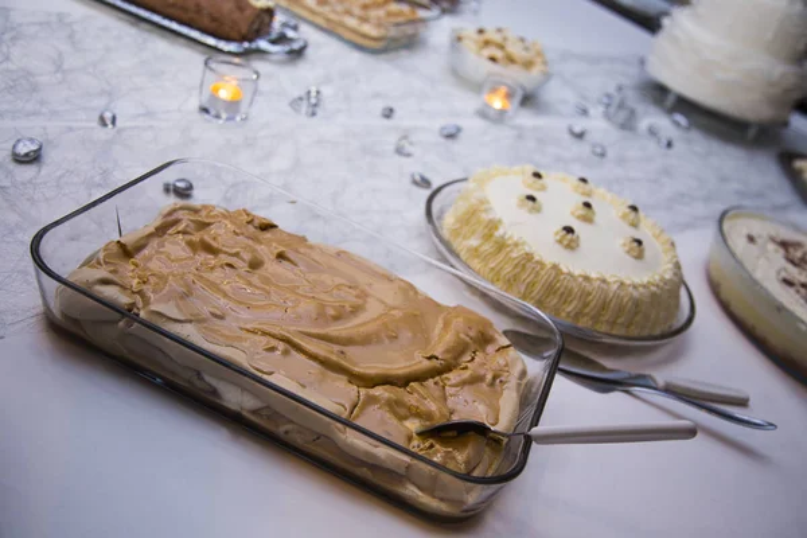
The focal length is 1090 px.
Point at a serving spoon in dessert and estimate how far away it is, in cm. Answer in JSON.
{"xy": [572, 433], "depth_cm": 73.3}
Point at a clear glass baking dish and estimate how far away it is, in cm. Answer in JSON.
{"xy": [253, 389], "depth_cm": 72.6}
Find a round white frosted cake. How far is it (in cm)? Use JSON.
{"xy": [566, 249], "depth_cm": 98.3}
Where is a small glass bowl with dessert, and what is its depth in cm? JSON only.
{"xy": [498, 57], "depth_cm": 140.2}
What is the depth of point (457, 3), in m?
1.702
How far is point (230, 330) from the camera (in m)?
0.750
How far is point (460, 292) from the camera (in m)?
0.928
